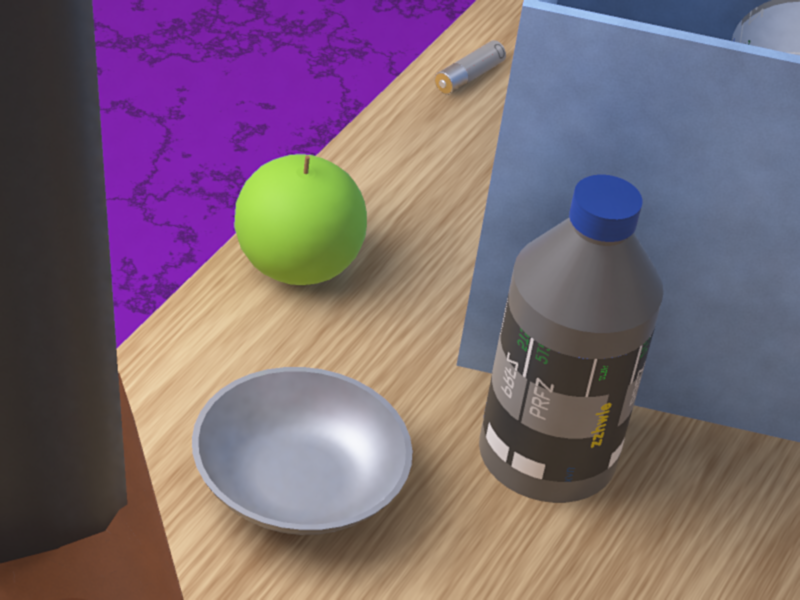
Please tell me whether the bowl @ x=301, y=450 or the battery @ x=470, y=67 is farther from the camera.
The battery.
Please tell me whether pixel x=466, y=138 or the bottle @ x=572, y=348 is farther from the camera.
Pixel x=466, y=138.
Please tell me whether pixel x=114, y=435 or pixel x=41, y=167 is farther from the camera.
Pixel x=114, y=435.
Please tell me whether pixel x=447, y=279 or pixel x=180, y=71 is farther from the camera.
Pixel x=180, y=71.
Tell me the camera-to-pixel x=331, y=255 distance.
~101.2 cm.
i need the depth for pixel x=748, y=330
~96.1 cm.
